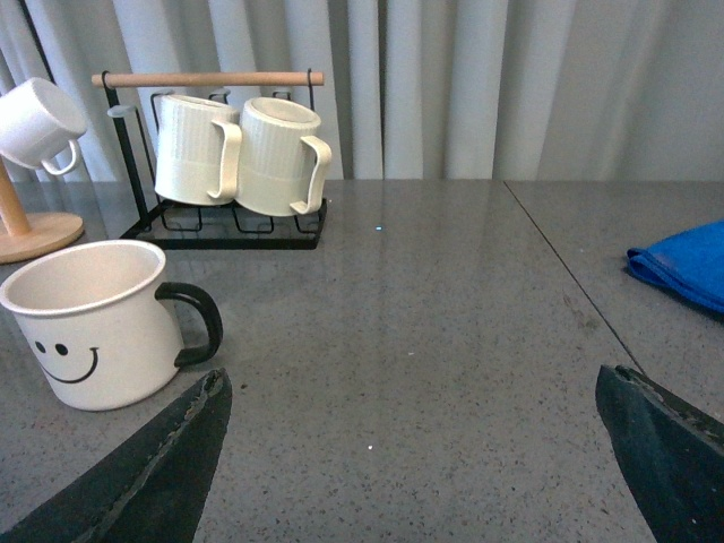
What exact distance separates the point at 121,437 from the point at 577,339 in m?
0.340

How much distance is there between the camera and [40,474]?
26.2cm

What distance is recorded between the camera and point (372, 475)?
25.9 centimetres

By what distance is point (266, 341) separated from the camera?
0.366 m

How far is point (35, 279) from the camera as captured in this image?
0.981 ft

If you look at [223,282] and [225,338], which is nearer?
[225,338]

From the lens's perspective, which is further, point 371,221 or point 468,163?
point 468,163

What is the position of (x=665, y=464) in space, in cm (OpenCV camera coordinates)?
(5.4, 3.3, 7.9)

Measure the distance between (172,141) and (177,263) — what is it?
127 millimetres

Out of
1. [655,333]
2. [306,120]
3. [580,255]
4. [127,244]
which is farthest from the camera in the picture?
[580,255]

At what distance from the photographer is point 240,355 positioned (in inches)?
13.81

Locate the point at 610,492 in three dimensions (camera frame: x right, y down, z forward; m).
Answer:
(0.137, 0.119, 0.246)

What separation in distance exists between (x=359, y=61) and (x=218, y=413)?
652 millimetres

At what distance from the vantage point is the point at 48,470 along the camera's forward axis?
264 millimetres

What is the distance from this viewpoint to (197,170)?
449mm

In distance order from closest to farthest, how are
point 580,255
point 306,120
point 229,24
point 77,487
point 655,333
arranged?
1. point 77,487
2. point 655,333
3. point 306,120
4. point 580,255
5. point 229,24

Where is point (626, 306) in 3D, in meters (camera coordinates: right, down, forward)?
(0.238, 0.026, 0.404)

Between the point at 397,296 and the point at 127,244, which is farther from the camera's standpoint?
the point at 397,296

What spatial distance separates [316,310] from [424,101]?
428mm

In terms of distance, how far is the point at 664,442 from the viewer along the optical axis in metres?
0.079

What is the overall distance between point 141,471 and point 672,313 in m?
0.446

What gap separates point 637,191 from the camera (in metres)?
0.660

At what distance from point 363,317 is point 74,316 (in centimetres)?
21.7
